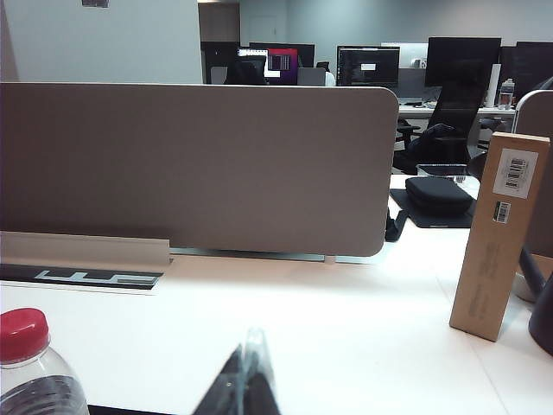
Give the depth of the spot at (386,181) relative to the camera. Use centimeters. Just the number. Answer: 72
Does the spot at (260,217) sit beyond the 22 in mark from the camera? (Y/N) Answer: Y
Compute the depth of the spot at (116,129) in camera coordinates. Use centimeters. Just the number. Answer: 73
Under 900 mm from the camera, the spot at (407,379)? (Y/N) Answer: Y
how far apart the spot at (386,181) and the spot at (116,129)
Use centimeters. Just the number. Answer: 50
